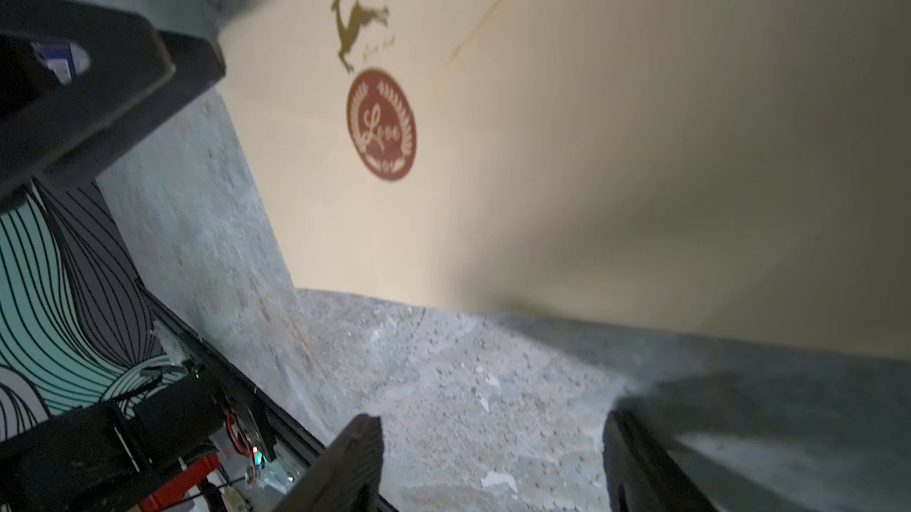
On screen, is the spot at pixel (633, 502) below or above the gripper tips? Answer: Below.
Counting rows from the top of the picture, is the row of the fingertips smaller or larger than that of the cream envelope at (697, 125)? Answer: Larger.
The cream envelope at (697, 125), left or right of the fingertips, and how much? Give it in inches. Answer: Right 1.4 inches.
